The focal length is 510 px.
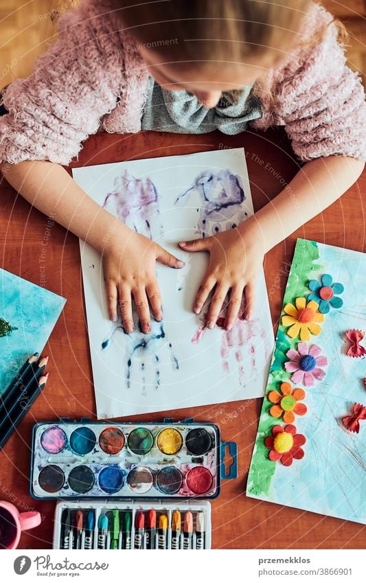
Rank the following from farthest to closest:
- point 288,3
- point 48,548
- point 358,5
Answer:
1. point 358,5
2. point 48,548
3. point 288,3

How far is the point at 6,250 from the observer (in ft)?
2.05

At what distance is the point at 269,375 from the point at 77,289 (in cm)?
25

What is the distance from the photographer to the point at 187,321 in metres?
0.62

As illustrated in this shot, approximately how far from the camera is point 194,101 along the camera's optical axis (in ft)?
2.08

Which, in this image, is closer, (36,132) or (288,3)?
(288,3)

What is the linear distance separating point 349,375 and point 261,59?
1.19ft

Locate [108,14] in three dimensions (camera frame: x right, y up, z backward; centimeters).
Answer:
(-8, 30, -54)

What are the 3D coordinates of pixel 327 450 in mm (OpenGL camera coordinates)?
(168, -184, -587)

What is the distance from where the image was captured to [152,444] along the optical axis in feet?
1.90

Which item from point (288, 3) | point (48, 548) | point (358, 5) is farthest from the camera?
point (358, 5)

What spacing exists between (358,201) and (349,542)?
41 centimetres

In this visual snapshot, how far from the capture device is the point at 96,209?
63 cm

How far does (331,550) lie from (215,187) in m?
0.45

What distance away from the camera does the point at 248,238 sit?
2.05 ft

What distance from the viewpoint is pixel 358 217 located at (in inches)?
25.2

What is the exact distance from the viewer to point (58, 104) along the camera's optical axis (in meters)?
0.57

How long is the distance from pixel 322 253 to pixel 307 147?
0.13m

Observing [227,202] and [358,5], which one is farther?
[358,5]

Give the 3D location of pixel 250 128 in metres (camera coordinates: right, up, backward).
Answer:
(0.09, 0.21, -0.66)

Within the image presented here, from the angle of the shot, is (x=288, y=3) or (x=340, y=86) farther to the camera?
(x=340, y=86)

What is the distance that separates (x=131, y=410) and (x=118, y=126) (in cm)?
35

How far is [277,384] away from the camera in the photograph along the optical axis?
1.97 ft
